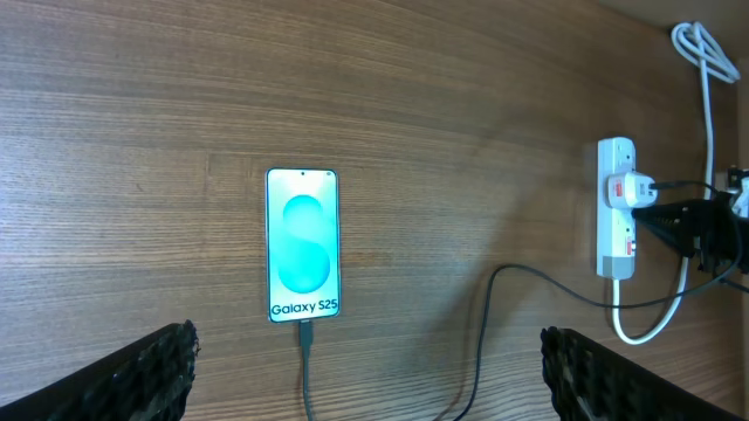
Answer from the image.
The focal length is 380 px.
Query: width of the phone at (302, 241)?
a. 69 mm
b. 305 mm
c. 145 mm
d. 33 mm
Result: a.
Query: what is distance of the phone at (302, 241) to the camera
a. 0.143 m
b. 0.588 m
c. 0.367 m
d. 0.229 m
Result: c.
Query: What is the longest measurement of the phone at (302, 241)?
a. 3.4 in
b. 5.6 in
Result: b.
